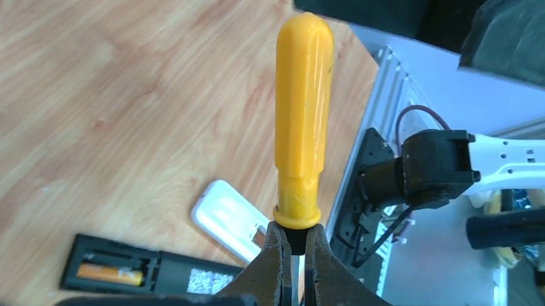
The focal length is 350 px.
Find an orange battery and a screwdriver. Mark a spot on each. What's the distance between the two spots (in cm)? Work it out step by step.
Orange battery: at (92, 271), depth ~ 24.4 cm
Screwdriver: at (306, 35), depth ~ 10.1 cm
Offset in the image plane ~ 18.1 cm
Depth offset = 24.4 - 10.1 = 14.3 cm
Total distance = sqrt(offset in the image plane**2 + depth offset**2) = sqrt(18.1**2 + 14.3**2) = 23.1 cm
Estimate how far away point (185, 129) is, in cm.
33.1
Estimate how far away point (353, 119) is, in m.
0.531
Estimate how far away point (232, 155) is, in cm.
36.2
